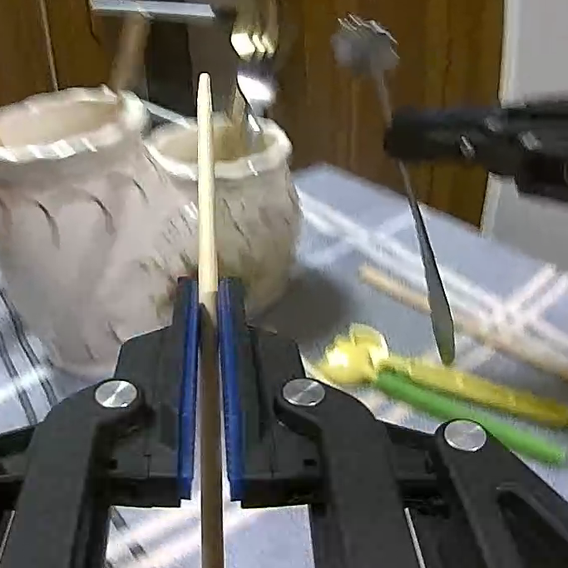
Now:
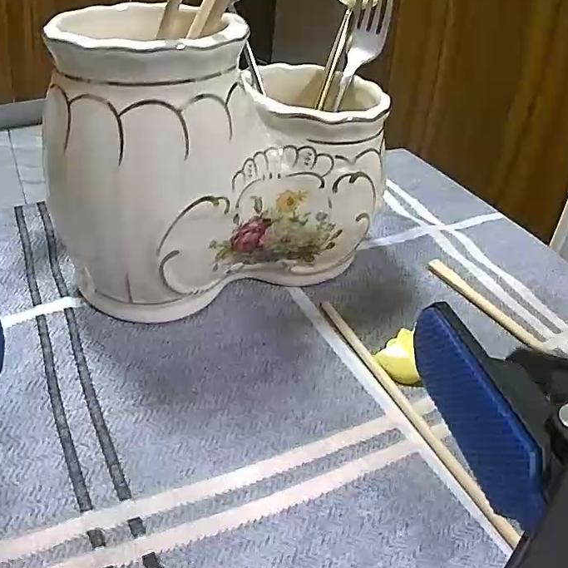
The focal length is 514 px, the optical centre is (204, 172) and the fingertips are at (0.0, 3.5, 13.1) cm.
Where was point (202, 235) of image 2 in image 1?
[140, 293]
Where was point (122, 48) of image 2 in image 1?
[38, 161]
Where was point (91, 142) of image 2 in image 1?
[30, 238]
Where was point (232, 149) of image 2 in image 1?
[151, 216]
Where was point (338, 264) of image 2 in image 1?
[271, 291]
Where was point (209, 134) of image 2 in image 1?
[128, 209]
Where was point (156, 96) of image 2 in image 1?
[77, 189]
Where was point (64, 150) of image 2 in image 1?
[8, 249]
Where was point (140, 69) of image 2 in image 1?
[57, 173]
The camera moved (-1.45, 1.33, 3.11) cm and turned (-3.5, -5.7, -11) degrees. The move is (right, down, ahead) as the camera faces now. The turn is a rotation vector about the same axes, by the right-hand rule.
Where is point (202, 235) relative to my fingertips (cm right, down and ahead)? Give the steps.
Match in image 1: (140, 293)
Lens distortion: too large to triangulate
Depth by eye: about 20.9 cm
Right of the camera = (x - centre x) * depth / focal length = (202 - 204) * 20.9 / 514 = -0.1 cm
Down from the camera = (y - centre y) * depth / focal length = (235 - 172) * 20.9 / 514 = 2.6 cm
Offset = (right, down, depth) - fingertips = (-0.1, 2.6, 20.9) - (0.0, 3.5, 13.1) = (-0.1, -0.9, 7.8) cm
Between the fingers? no
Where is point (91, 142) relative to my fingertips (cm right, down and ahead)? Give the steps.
Match in image 1: (30, 238)
Lens distortion: small
With the camera's turn undone = (30, 238) rotated by (3.5, 5.7, 11) degrees = (80, 177)
Shift in y = 177 - 142 = 35 px
Pixels from centre = 177 - 172 = 5 px
Depth = (focal length * move down - pixels from centre * move ahead) / shift = (514 * 1.33 - 5 * 3.11) / 35 = (683.62 - 15.55) / 35 = 668.07 / 35 = 19.1 cm
Right of the camera = (x - centre x) * depth / focal length = (91 - 204) * 19.1 / 514 = -4.2 cm
Down from the camera = (y - centre y) * depth / focal length = (142 - 172) * 19.1 / 514 = -1.1 cm
Offset = (right, down, depth) - fingertips = (-4.2, -1.1, 19.1) - (0.0, 3.5, 13.1) = (-4.2, -4.6, 6.0) cm
Between the fingers? no
